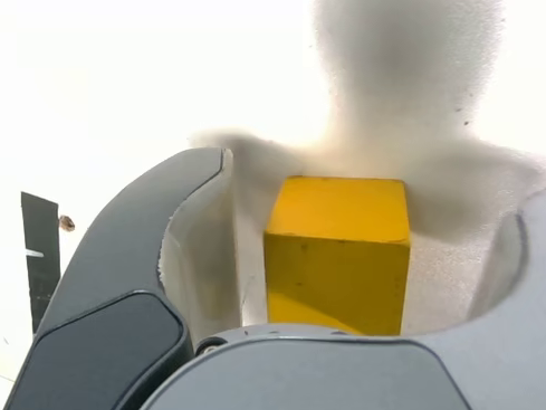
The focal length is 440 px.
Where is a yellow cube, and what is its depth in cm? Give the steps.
Location: (338, 248)
Endpoints: (264, 253), (409, 258)
Size in the image = √((409 - 264)² + (258 - 253)²) = 145 px
Actual size ≈ 3.9 cm
Distance = focal length · actual size / size in the image = 440 · 3.9 / 145 = 11.8 cm
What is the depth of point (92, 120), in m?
0.172
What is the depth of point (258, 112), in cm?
15.2
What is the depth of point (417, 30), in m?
0.127
